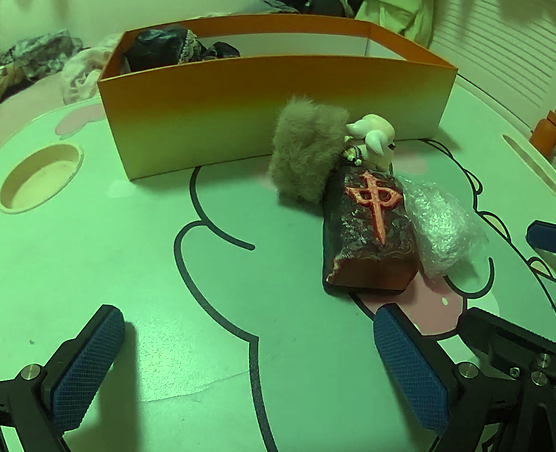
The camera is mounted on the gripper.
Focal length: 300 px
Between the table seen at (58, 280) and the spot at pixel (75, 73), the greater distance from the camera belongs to the spot at pixel (75, 73).
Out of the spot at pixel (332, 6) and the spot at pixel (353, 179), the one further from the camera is the spot at pixel (332, 6).
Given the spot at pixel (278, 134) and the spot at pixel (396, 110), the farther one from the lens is the spot at pixel (396, 110).
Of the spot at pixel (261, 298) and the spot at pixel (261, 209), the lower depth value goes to the spot at pixel (261, 298).
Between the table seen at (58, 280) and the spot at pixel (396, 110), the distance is 8.7 in.
